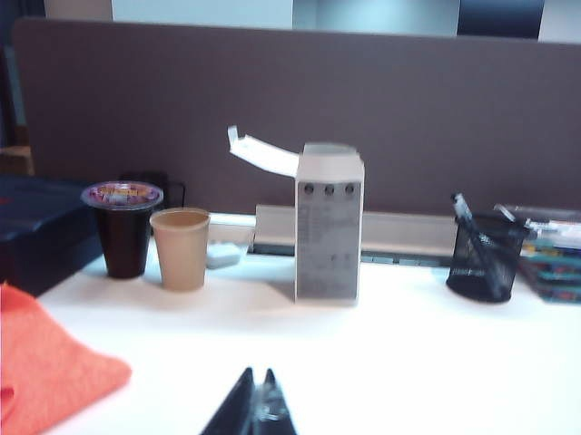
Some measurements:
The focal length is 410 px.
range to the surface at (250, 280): 57 cm
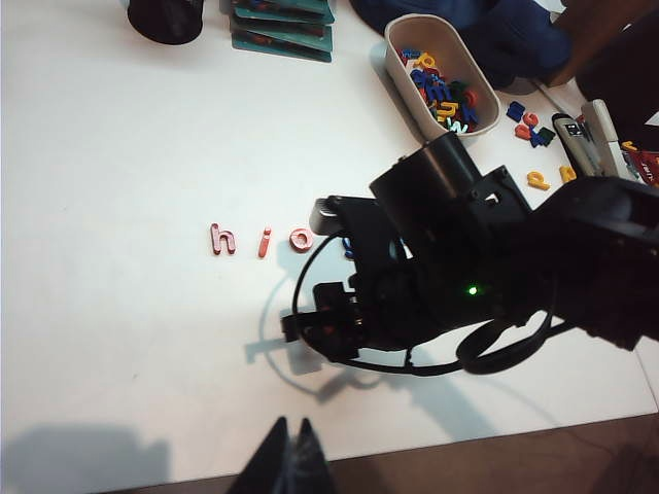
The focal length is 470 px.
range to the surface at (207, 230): 47 cm
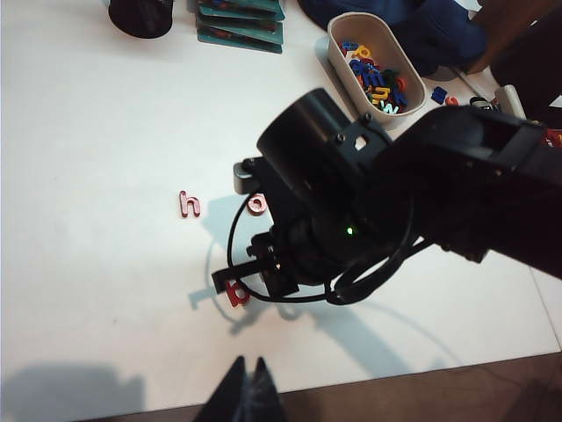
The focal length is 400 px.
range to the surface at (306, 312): 45 cm
